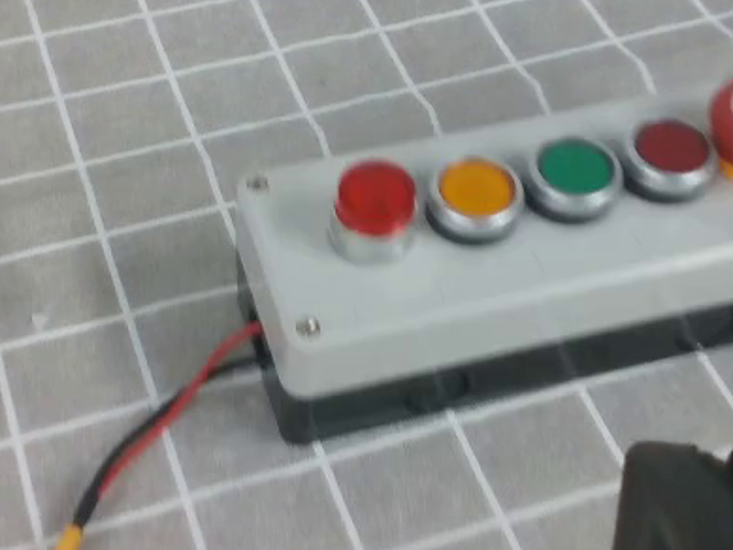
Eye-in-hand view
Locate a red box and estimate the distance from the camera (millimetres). can't see any red box
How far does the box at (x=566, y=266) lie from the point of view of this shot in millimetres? 358
